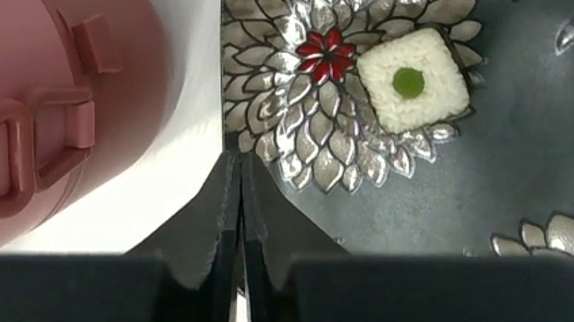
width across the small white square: 39 millimeters
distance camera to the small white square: 229 millimeters
